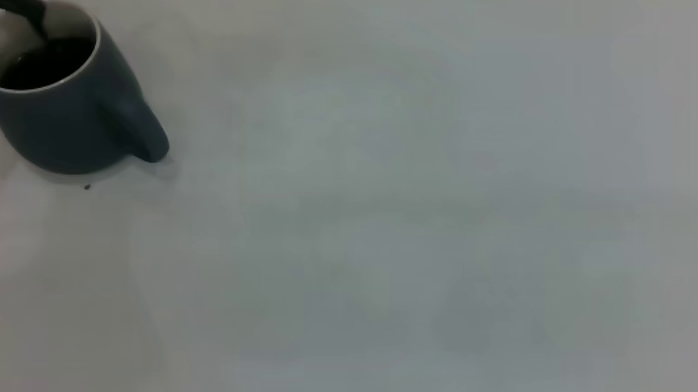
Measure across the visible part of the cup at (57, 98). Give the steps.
Actual size ≈ 8.8 cm
Edges: (1, 128), (125, 63)
Size in pixels = √((125 - 1)² + (128 - 63)²) = 140 px
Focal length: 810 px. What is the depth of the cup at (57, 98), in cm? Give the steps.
Distance from the camera = focal length × actual size / size in pixels = 810 × 8.8 / 140 = 50.9 cm
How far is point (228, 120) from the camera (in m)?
0.577
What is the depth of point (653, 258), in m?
0.526
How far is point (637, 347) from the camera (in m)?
0.496
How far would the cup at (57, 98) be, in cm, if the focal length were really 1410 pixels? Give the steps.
Distance from the camera = focal length × actual size / size in pixels = 1410 × 8.8 / 140 = 88.6 cm
